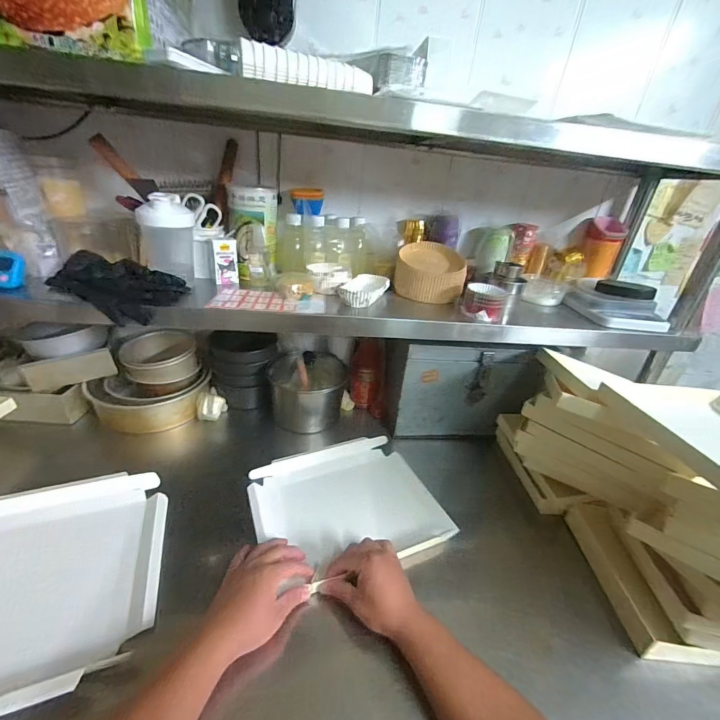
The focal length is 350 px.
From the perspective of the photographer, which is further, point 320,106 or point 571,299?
point 571,299

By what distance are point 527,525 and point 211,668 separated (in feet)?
1.874

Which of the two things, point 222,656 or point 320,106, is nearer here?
point 222,656

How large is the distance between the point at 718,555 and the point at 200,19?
3.697 feet

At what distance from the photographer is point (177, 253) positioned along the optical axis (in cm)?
65.7

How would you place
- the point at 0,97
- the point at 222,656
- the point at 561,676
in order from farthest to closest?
the point at 0,97, the point at 561,676, the point at 222,656

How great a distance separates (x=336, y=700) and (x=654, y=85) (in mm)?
1266

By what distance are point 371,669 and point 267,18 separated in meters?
1.030

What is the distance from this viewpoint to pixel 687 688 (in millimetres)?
453

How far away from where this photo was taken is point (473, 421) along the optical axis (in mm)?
828

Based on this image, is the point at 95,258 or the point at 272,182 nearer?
the point at 95,258

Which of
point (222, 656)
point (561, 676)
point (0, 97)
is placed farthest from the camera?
point (0, 97)

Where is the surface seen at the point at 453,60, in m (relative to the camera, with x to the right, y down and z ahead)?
(0.186, -0.596, 0.702)

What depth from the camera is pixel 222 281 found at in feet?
2.376

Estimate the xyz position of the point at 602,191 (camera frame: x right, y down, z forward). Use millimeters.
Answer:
(587, -408, 853)

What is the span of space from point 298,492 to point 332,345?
1.270 feet

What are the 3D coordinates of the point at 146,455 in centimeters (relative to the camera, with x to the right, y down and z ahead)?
(-48.8, 22.0, 80.8)

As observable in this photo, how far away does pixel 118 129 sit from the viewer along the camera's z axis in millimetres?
740

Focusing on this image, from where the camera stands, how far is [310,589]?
0.505 metres

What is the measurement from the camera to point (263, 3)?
2.005 ft

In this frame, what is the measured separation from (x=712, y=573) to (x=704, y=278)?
56.4 cm

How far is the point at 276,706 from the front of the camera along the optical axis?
428 mm

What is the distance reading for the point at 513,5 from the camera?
0.668m
